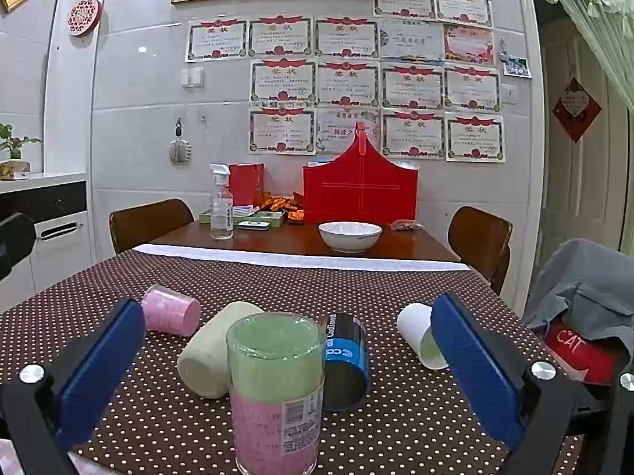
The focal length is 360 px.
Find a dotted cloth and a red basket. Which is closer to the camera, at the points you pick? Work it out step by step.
Dotted cloth: pixel (413, 454), depth ≈ 24.0 cm
Red basket: pixel (361, 186), depth ≈ 125.8 cm
Depths: 24.0 < 125.8
Answer: dotted cloth
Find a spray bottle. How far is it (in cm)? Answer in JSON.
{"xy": [222, 200], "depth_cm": 104.1}
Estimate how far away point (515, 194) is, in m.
1.375
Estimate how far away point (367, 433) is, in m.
0.276
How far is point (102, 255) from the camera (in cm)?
165.7
